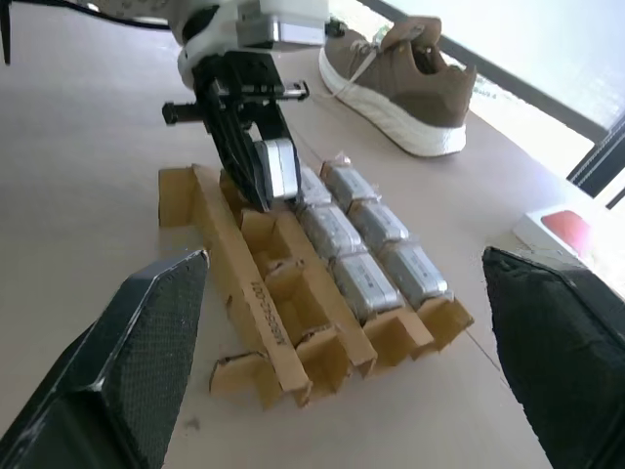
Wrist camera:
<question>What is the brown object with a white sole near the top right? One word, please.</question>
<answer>Shoe</answer>
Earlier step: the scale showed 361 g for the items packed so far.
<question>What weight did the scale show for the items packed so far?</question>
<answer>361 g</answer>
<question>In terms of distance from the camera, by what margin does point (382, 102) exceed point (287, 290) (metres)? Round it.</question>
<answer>0.21 m</answer>
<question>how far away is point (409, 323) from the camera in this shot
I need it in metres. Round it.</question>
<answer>0.23 m</answer>
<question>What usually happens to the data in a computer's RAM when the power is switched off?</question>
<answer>It is lost, because ordinary RAM needs power to hold its data.</answer>
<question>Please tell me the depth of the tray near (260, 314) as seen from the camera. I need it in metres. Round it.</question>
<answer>0.21 m</answer>
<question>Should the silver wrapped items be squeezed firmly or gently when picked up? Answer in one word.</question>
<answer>Gently</answer>
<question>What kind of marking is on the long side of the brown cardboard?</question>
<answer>Printed dark letters and numbers</answer>
